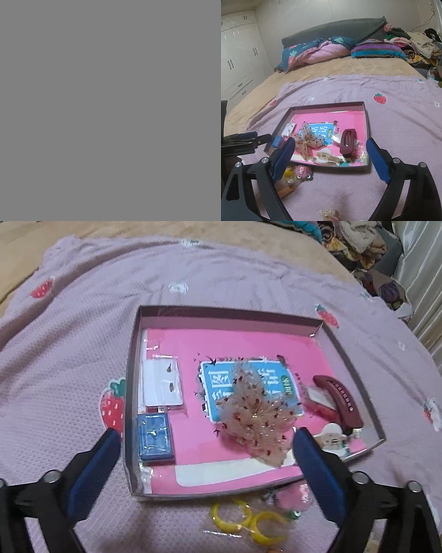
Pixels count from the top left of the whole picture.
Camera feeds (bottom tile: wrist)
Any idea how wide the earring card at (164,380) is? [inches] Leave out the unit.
1.7
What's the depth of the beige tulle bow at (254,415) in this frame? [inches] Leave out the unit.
8.7
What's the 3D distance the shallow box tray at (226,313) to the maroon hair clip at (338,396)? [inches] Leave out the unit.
7.5
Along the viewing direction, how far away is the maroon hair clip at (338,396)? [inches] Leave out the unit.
9.9
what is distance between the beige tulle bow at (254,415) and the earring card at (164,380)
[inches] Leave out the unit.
4.1
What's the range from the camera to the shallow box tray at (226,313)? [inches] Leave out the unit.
12.2
